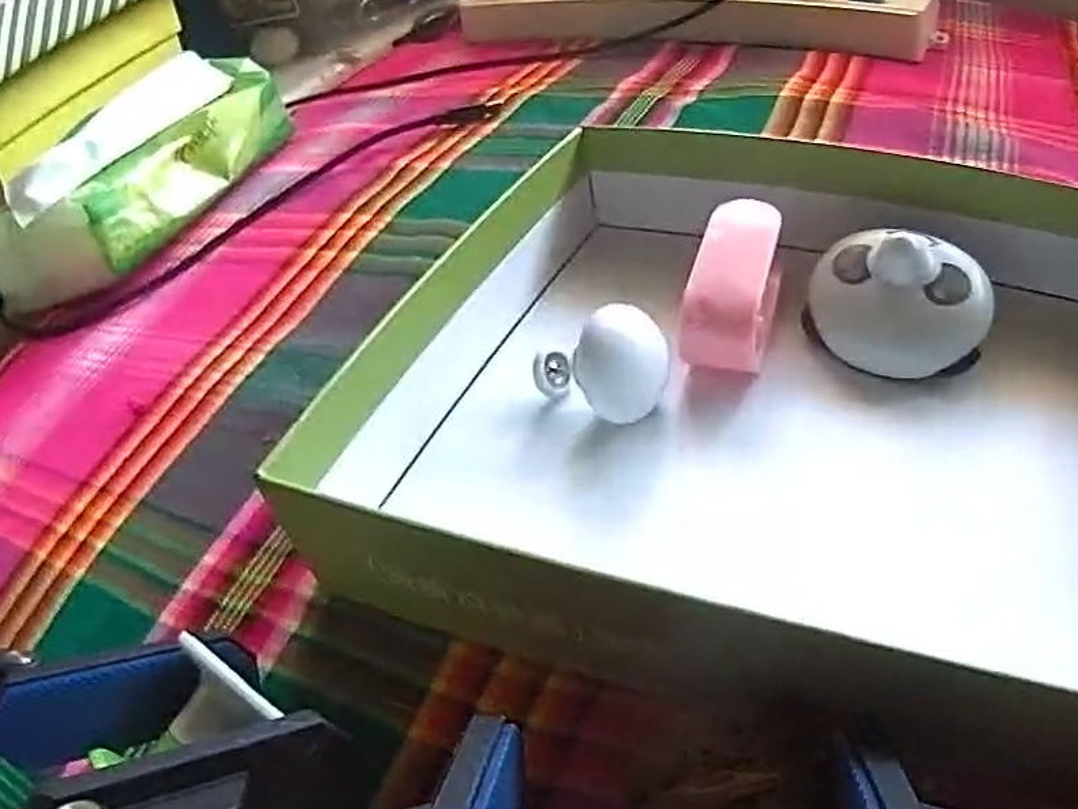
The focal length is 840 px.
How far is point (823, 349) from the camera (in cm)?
20.1
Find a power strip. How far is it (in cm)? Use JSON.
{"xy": [809, 22], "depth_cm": 34.2}
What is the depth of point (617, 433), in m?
0.189
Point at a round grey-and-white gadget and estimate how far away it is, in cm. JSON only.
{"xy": [899, 303], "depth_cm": 18.5}
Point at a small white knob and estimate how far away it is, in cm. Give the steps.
Location: (621, 364)
Edges: (580, 333), (644, 416)
Span in the image = √((644 - 580)² + (416 - 333)²) = 105 px
Real span ≈ 2.3 cm
Depth = focal length · real span / span in the image = 840 · 2.3 / 105 = 18.4 cm
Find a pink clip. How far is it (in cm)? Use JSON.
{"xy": [736, 285], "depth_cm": 18.5}
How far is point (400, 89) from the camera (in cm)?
37.5
